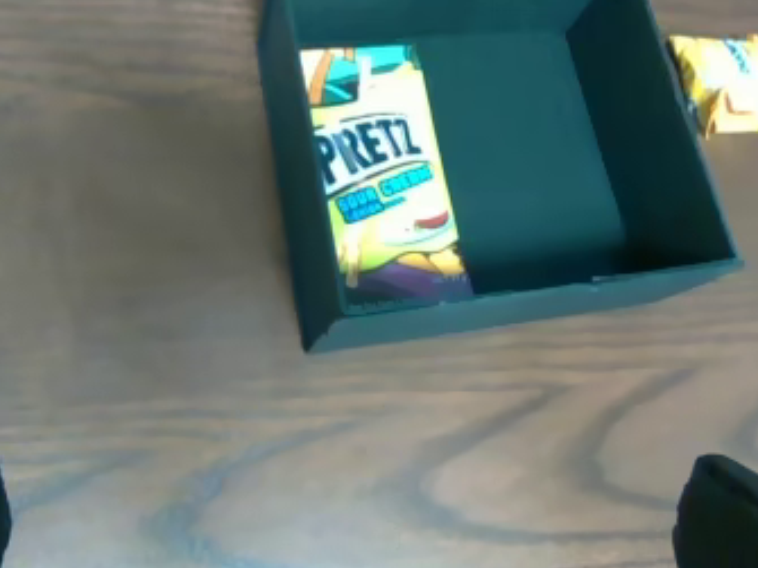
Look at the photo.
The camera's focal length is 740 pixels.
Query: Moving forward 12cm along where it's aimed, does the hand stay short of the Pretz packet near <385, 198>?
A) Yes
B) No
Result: A) Yes
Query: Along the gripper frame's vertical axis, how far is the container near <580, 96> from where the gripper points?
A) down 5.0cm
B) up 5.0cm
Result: A) down 5.0cm
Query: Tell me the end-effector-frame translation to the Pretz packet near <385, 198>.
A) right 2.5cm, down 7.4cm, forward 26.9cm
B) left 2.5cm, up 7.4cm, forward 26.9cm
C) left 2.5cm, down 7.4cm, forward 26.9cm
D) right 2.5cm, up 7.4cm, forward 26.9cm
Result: A) right 2.5cm, down 7.4cm, forward 26.9cm
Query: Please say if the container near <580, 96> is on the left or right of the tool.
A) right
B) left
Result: A) right
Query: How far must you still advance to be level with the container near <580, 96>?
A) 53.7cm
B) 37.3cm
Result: B) 37.3cm
